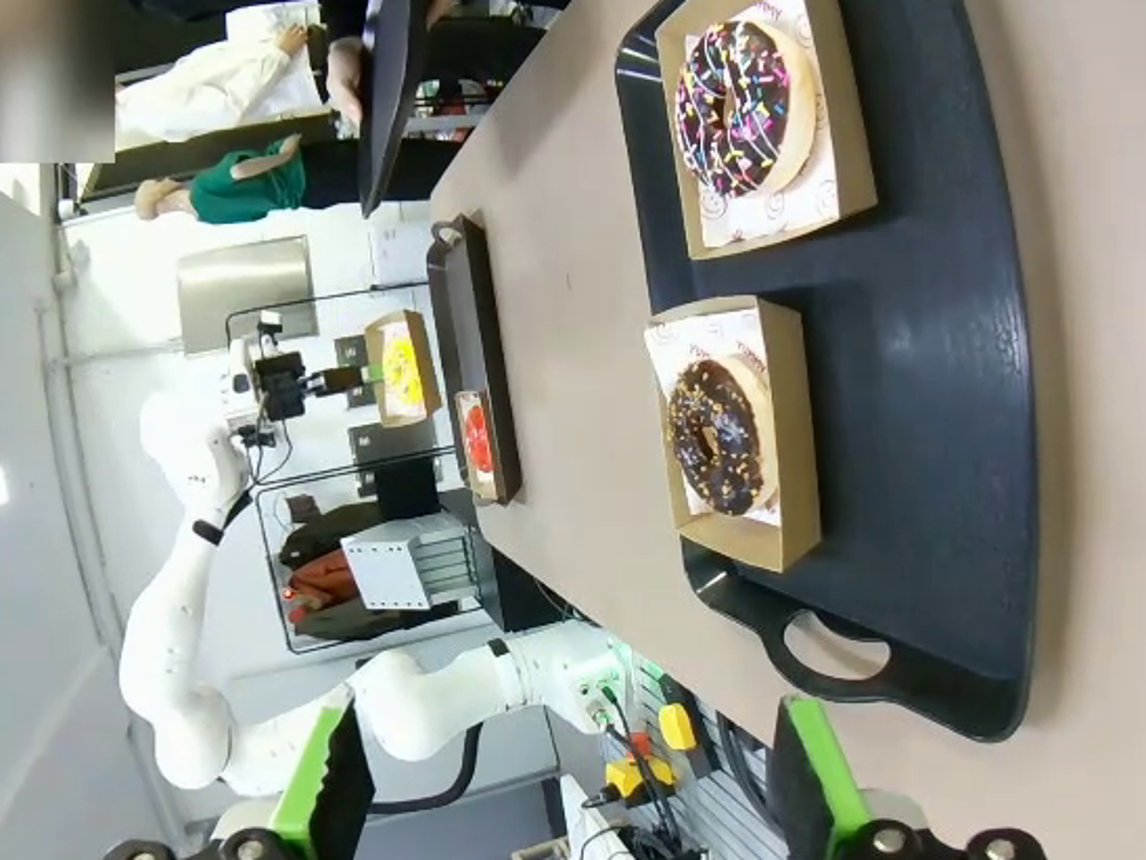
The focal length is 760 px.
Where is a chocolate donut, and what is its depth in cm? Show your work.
Position in the image: (720, 409)
Opposite edges: (715, 361), (726, 514)
Size in pixels = √((726 − 715)² + (514 − 361)²) = 153 px
True size ≈ 9.0 cm
Distance = focal length × true size / size in pixels = 760 × 9.0 / 153 = 44.7 cm
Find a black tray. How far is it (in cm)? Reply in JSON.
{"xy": [906, 293], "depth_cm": 30.4}
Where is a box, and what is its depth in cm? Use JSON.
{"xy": [831, 189], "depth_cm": 29.8}
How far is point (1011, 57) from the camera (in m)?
0.21
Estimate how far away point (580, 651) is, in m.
1.14
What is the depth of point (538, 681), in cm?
112.5
